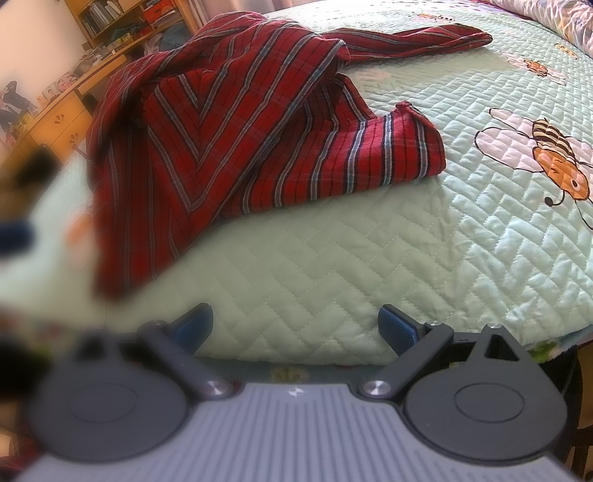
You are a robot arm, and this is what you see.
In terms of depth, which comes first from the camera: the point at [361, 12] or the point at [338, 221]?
point at [338, 221]
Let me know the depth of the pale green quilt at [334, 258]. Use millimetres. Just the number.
193
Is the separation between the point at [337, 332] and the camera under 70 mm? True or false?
false
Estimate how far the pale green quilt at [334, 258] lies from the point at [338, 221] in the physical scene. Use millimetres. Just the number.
32
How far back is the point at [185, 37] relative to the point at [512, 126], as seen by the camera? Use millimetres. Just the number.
1557
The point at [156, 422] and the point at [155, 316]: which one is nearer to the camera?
point at [156, 422]
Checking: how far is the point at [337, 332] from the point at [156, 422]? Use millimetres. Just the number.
139
